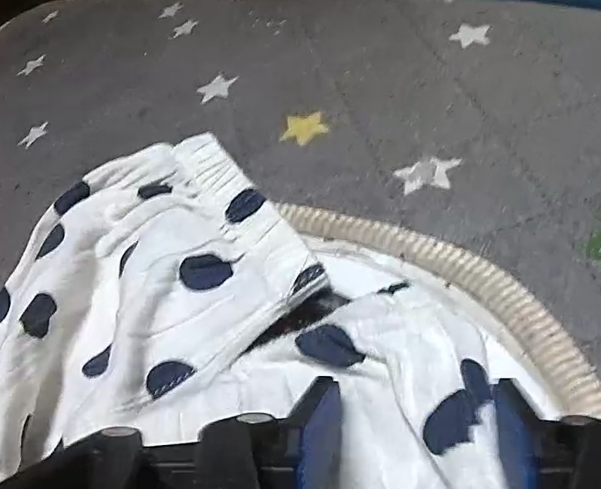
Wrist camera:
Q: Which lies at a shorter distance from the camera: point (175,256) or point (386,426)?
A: point (386,426)
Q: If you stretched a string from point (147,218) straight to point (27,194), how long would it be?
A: about 11.9 cm
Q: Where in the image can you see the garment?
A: (147,298)
